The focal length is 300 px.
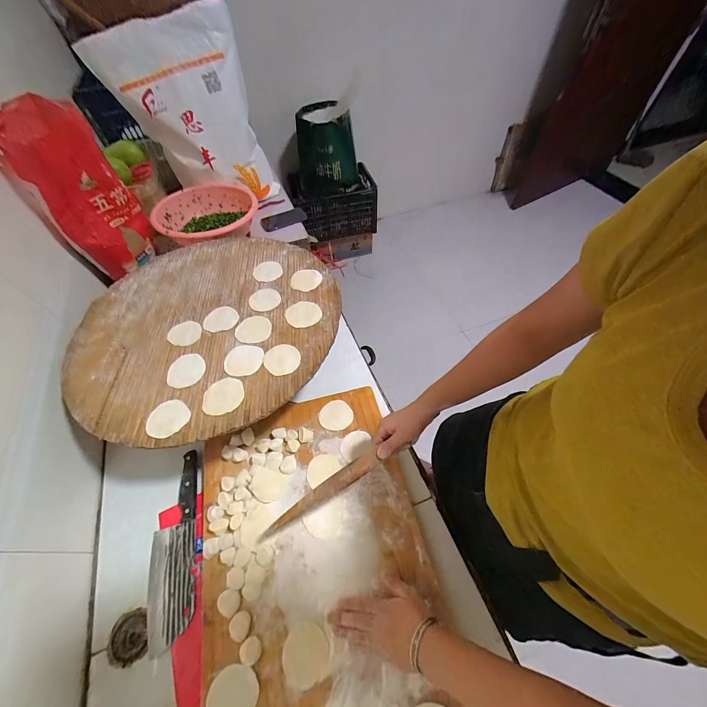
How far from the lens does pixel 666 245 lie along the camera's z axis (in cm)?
21.5

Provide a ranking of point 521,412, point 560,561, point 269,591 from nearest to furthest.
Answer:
1. point 560,561
2. point 521,412
3. point 269,591

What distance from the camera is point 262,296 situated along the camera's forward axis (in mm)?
657

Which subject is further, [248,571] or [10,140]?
[10,140]

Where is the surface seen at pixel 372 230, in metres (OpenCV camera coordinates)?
(0.126, -0.814, 1.985)

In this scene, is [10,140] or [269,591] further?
[10,140]

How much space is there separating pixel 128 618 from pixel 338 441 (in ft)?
1.437

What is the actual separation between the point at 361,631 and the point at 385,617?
0.042 m

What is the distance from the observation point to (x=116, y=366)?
0.569m

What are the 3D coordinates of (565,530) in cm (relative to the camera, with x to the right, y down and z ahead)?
(21.7, 18.1, 30.7)

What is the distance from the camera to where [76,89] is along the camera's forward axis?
44.97 inches

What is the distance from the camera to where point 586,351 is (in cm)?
26.7

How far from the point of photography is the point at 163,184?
1.004 m

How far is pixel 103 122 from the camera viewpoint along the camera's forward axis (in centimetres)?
120.1

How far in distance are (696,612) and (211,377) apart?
60.3 centimetres

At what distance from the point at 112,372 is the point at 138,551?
13.14 inches

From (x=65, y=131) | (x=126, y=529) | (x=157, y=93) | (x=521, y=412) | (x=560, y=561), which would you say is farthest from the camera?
(x=157, y=93)

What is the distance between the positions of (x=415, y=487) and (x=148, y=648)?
0.497m

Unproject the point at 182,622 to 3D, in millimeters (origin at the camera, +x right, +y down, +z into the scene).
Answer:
(-273, 427, 478)

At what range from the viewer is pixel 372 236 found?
2.000 metres

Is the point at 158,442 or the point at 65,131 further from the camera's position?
the point at 65,131

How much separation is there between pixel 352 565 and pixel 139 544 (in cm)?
39.8

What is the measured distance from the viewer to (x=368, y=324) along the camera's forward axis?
202.3 cm
